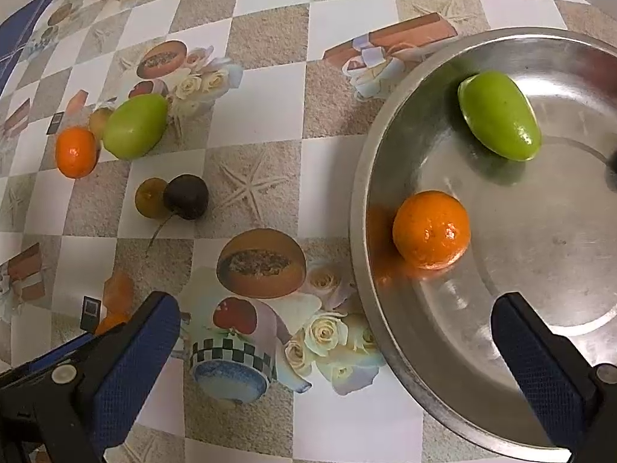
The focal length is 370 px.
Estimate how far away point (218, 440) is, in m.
0.166
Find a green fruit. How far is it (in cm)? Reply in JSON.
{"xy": [493, 105], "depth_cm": 17.6}
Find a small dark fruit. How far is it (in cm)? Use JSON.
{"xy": [185, 195], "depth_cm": 20.3}
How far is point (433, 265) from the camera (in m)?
0.164
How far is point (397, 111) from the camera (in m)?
0.184
